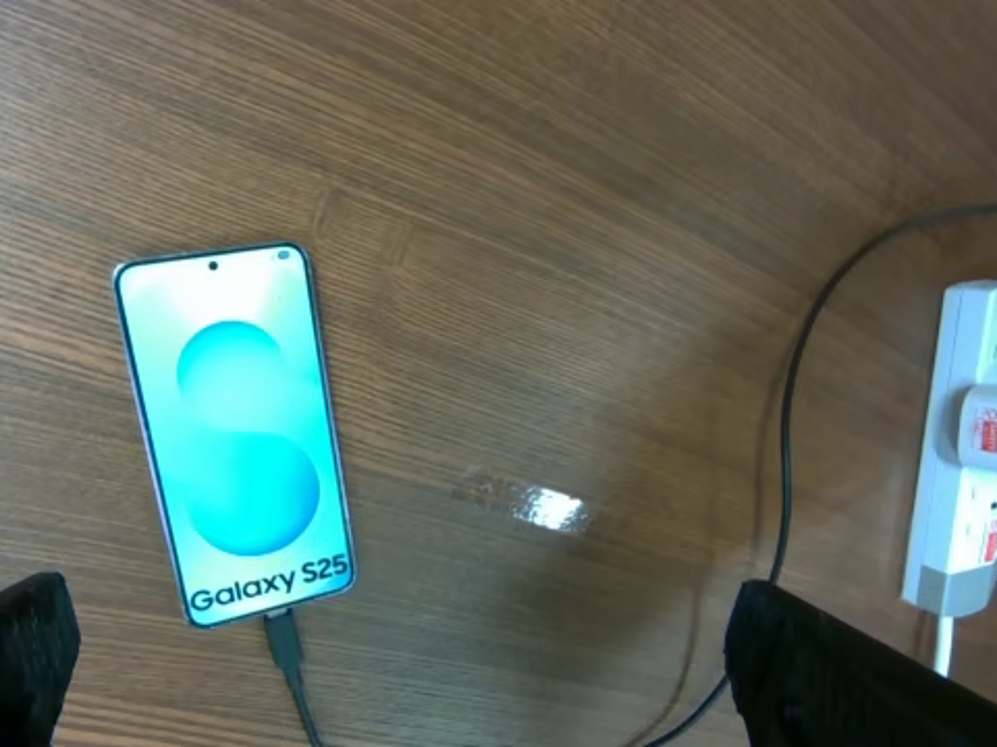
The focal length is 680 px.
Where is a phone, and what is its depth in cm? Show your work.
Pixel: (217, 308)
Opposite edges: (207, 252), (272, 609)
Size in pixels = sqrt((272 - 207)**2 + (609 - 252)**2) = 363 px
True size ~ 14.4 cm
Distance from the camera = focal length * true size / size in pixels = 680 * 14.4 / 363 = 27.0 cm
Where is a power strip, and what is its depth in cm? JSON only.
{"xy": [991, 310], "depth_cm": 37.8}
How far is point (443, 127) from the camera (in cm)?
27.6
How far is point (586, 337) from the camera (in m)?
0.315
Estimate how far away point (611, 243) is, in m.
0.312
